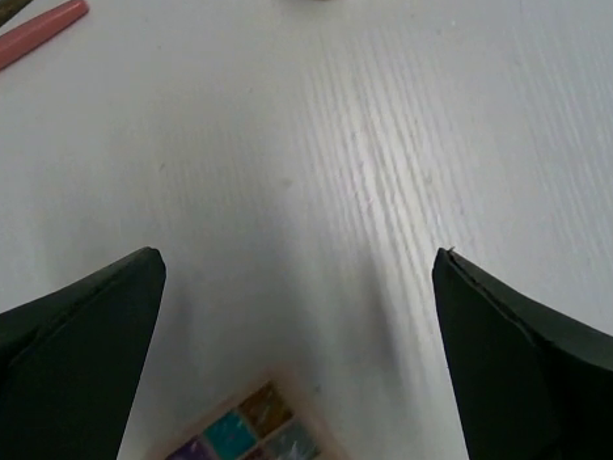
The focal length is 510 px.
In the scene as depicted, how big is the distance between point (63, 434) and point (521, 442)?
0.269 ft

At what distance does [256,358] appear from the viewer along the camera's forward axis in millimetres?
224

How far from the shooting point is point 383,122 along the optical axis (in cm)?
22.4

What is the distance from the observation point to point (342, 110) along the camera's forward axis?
0.736ft

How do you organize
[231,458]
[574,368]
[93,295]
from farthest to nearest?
[231,458] > [93,295] > [574,368]

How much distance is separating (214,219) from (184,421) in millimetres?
87

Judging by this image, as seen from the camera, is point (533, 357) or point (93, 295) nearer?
point (533, 357)

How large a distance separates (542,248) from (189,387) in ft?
0.54

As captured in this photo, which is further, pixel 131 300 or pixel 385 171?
pixel 385 171

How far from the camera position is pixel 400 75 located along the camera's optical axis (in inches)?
8.81

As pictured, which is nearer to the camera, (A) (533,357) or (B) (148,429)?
(A) (533,357)

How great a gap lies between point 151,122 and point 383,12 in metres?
0.11

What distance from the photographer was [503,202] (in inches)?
8.74

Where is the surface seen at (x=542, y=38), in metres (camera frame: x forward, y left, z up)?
(0.222, -0.106, 0.086)

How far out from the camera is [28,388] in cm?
8.5

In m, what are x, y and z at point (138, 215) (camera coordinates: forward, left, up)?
(0.226, 0.074, 0.007)

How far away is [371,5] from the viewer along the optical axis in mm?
225

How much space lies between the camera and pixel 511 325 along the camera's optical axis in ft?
0.30

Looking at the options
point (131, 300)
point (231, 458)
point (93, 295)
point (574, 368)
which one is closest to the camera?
point (574, 368)

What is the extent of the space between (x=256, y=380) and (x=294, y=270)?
0.162 feet

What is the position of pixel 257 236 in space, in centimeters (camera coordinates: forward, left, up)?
(22.5, 2.1, -0.3)

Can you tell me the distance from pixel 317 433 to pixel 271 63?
0.16 metres

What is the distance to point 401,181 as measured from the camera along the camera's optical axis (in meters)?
0.22
